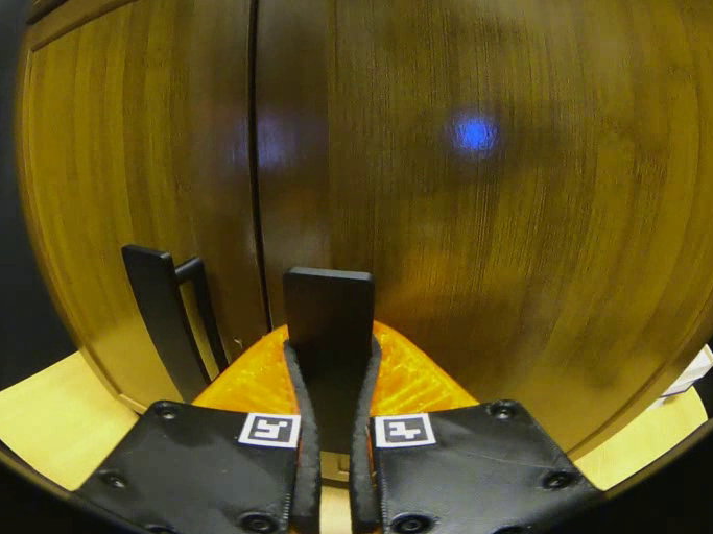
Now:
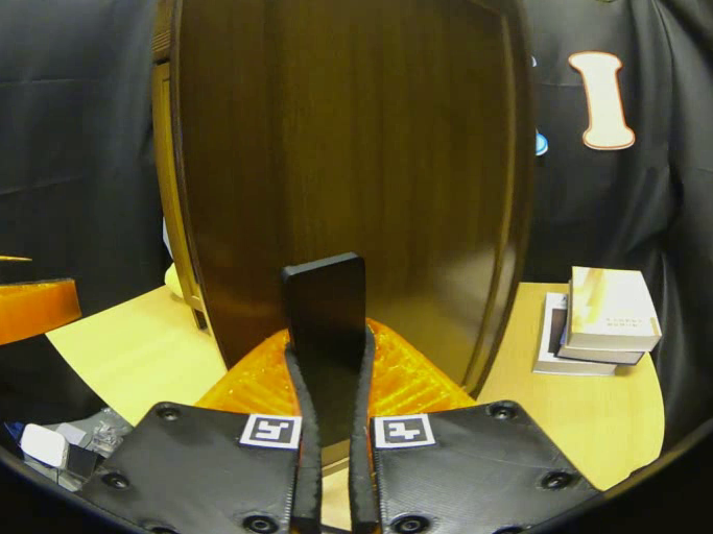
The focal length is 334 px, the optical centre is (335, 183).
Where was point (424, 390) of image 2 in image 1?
on the gripper
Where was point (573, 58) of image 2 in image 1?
hidden
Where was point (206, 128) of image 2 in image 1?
moved
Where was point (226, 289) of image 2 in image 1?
moved
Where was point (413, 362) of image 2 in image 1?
on the gripper
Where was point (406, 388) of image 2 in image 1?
on the gripper
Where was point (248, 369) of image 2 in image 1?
on the gripper
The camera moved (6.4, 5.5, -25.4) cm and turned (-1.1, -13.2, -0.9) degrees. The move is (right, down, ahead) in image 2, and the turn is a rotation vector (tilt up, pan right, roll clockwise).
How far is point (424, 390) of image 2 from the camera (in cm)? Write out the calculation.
Match in image 1: it moves with the camera, so can't triangulate
Depth by eye ~ 8.3 cm
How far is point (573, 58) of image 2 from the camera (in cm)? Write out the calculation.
Match in image 1: hidden, so can't triangulate
Depth by eye ~ 68.9 cm
